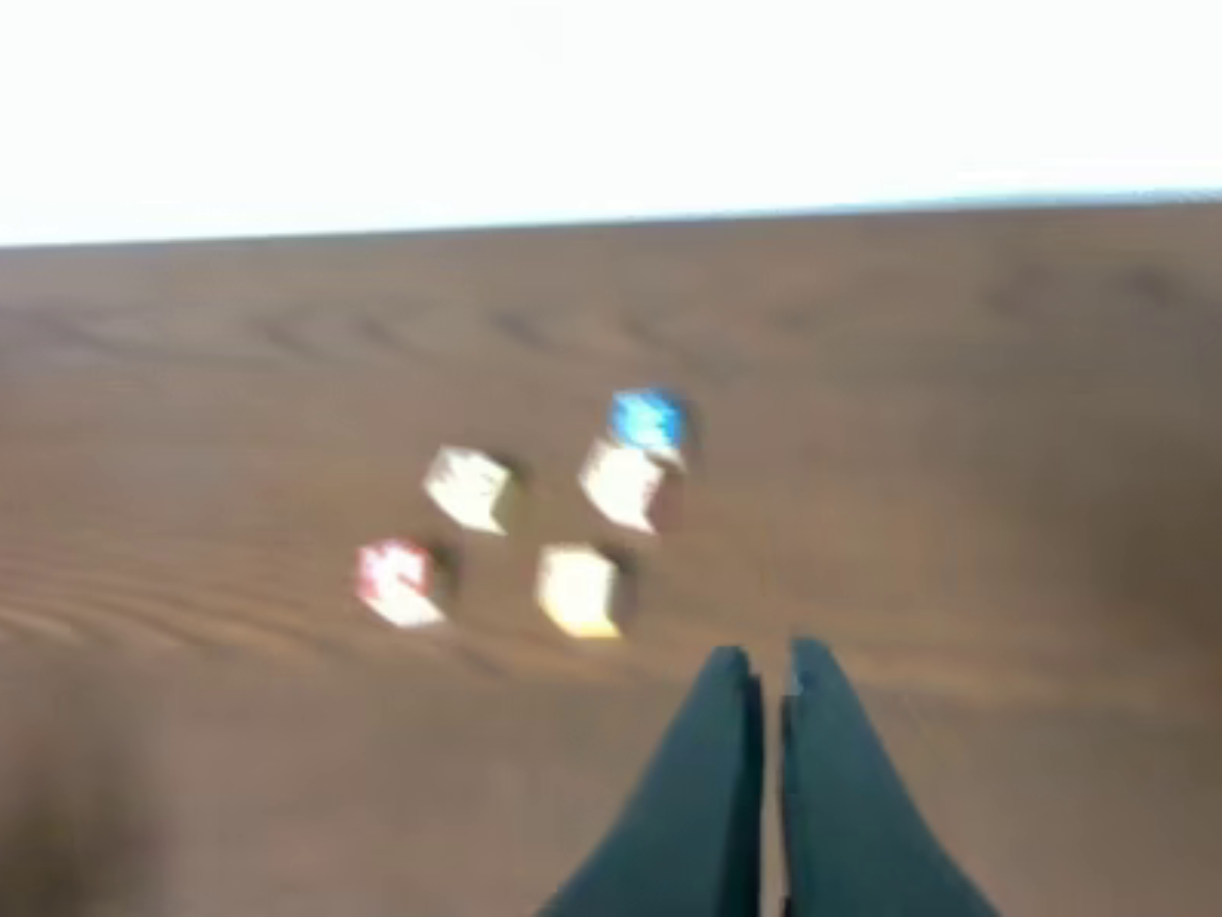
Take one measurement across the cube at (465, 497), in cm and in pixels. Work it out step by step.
Real span ≈ 4.5 cm
Edge pixels: (460, 524), (475, 449)
Apparent span = √((475 − 460)² + (524 − 449)²) = 76 px
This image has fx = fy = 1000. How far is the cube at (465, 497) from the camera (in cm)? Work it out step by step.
Depth = focal length × real span ÷ apparent span = 1000 × 4.5 ÷ 76 = 59.2 cm
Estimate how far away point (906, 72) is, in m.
0.599
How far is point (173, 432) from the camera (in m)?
0.691
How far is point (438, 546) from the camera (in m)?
0.594
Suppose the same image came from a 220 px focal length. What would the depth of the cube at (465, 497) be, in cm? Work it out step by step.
Depth = focal length × real span ÷ apparent span = 220 × 4.5 ÷ 76 = 13.0 cm
